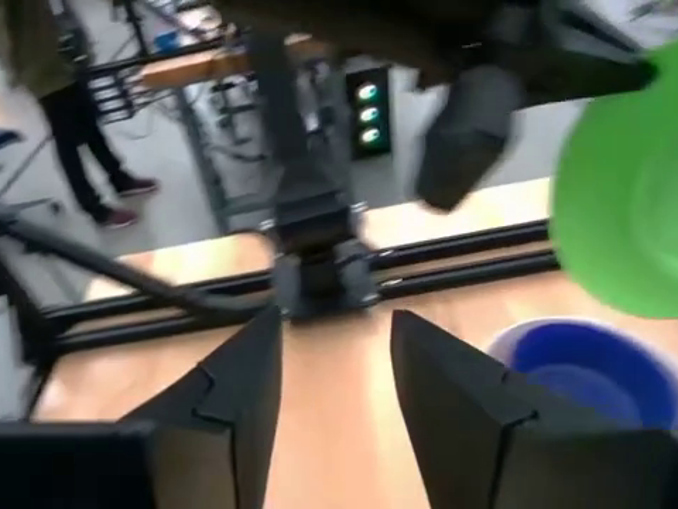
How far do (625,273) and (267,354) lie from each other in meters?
0.224

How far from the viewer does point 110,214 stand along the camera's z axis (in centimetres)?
241.9

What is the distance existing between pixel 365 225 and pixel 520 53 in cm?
51.5

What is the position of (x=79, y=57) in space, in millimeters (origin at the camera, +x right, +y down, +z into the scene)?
(-1013, -771, 1697)

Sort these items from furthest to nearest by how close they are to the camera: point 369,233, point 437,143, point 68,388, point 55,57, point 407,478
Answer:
1. point 55,57
2. point 369,233
3. point 68,388
4. point 407,478
5. point 437,143

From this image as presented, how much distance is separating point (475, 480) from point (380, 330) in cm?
46.9

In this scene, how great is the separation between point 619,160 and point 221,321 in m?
0.456

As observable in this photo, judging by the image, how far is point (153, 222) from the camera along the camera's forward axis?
7.608ft

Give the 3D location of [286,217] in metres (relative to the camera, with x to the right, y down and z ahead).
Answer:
(-0.056, -0.039, 0.473)

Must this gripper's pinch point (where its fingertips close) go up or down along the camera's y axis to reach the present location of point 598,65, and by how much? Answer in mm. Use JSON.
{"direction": "up", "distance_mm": 92}

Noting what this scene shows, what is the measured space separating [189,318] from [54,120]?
2.047 m

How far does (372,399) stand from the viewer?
468mm

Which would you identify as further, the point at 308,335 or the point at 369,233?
the point at 369,233

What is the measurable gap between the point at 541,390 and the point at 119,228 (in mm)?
2562

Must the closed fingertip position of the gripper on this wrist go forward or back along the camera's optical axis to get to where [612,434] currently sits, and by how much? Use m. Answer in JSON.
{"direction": "back", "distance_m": 0.064}

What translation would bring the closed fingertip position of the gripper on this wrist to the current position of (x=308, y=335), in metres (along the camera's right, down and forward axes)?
(-0.038, 0.078, 0.432)

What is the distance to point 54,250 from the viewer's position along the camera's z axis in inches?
18.69

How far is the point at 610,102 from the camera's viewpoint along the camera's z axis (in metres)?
0.209

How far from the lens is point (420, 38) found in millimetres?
206

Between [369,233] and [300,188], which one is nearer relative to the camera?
[300,188]

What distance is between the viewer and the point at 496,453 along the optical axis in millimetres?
63

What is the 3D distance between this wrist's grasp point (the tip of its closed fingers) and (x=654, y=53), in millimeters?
189

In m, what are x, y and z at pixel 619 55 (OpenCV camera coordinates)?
(0.113, -0.080, 0.193)

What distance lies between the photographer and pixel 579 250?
0.238 metres

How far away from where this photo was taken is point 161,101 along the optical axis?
1.780 meters

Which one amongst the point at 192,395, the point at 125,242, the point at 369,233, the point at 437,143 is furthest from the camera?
the point at 125,242

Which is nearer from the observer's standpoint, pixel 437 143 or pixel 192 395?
pixel 192 395
